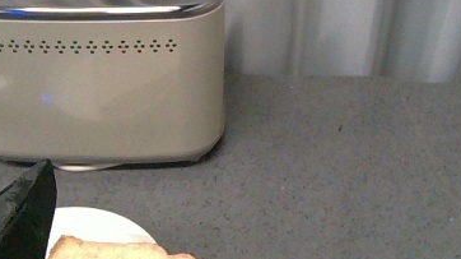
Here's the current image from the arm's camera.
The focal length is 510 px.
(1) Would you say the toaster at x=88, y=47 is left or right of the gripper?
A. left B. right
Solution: A
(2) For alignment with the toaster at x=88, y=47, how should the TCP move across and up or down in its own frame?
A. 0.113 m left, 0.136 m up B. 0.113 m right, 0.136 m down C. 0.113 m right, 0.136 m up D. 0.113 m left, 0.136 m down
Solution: D
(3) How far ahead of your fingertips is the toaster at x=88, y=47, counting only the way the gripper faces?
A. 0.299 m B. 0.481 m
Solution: A
